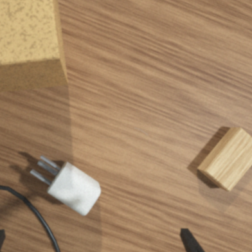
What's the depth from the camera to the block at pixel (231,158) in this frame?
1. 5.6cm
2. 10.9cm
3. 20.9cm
3

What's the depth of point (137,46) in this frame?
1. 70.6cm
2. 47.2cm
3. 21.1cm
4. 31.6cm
3

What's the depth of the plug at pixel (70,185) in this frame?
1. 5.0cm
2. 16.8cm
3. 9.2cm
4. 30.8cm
2

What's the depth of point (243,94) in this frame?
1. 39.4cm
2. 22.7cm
2

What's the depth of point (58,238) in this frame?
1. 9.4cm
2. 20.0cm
2

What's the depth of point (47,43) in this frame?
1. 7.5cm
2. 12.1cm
2

